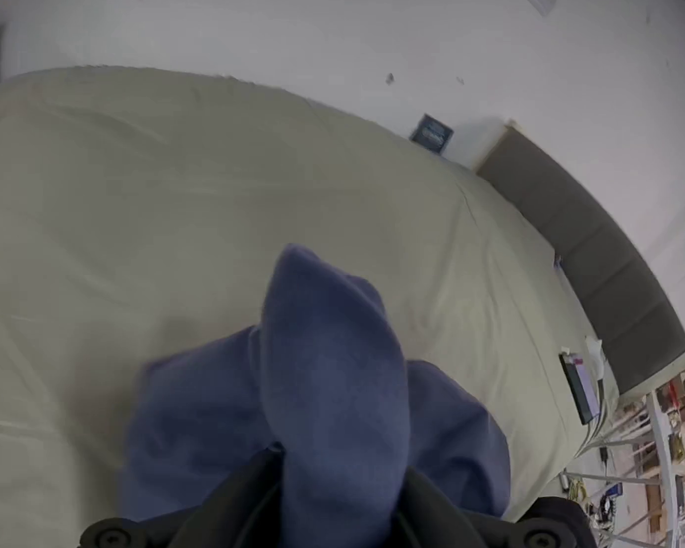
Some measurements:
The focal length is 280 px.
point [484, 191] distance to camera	95.8 centimetres
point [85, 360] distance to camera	13.1 centimetres
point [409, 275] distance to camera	36.0 centimetres
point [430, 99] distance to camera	100.4 centimetres
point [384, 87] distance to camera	94.5 centimetres
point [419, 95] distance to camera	99.0 centimetres
